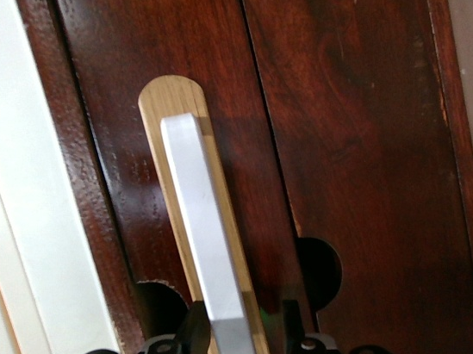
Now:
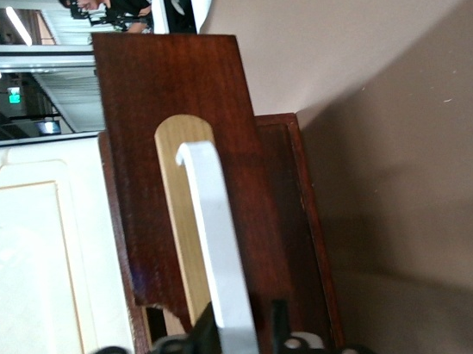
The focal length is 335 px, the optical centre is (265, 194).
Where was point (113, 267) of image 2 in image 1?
[80, 261]
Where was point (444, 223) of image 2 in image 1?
out of view
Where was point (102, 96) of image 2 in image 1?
moved
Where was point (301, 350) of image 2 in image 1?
on the gripper
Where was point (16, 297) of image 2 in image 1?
out of view
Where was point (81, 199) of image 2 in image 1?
out of view
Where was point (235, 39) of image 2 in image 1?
out of view
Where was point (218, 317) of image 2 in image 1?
moved
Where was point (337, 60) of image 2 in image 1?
out of view
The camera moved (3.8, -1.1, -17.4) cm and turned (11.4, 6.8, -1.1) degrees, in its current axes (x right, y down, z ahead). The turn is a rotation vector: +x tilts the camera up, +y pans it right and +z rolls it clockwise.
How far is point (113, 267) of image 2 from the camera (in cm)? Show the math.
Match in image 1: (80, 261)
Lens distortion: small
Corrected for the turn = (80, 261) rotated by (-11.4, -6.8, 1.1) degrees = (7, 338)
Parallax in x = 7 - 113 = -106 px
Pixels from centre = 7 - 265 = -258 px
Depth = (focal length * move right - pixels from centre * move ahead) / parallax = (335 * 3.8 - (-258) * (-17.4)) / (-106) = (1273 - 4489.2) / (-106) = -3216.2 / (-106) = 30.3 cm
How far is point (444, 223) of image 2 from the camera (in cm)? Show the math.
Match in image 1: out of view, so can't triangulate
Depth by eye: about 20.5 cm
